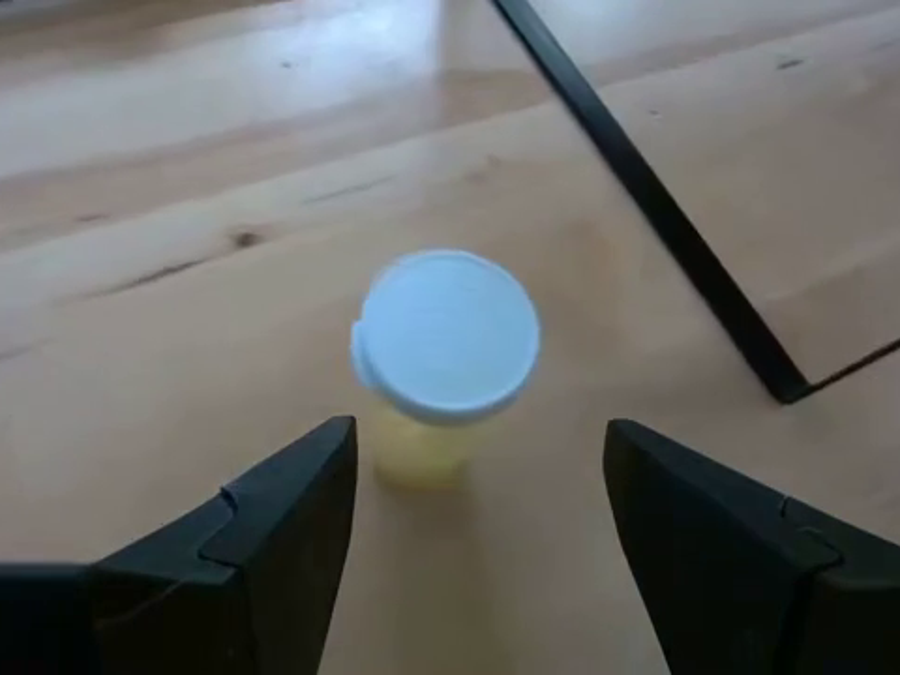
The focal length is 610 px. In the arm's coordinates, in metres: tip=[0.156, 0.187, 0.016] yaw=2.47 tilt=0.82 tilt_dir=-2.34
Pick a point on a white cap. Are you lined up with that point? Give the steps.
White cap: pixel (447, 334)
Going straight down, the gripper lands at: (493, 448)
Gap right in the image ≈ -0.012 m
Gap up in the image ≈ 0.010 m
Image right, in the arm's axes = (cos(yaw), sin(yaw)) = (cos(2.47), sin(2.47)) = (-0.783, 0.622)
Image up, in the arm's axes = (-sin(yaw), cos(yaw)) = (-0.622, -0.783)
Move = gap right × image right + gap up × image up = -0.012 × (-0.783, 0.622) + 0.010 × (-0.622, -0.783) = (0.003, -0.015) m
Goal = tip + move = (0.156, 0.187) + (0.003, -0.015) = (0.159, 0.172) m
Length of the move = √(0.003² + (-0.015)²) = 0.015 m
Lined up (within 0.02 m)? 0.015 < 0.02, so yes
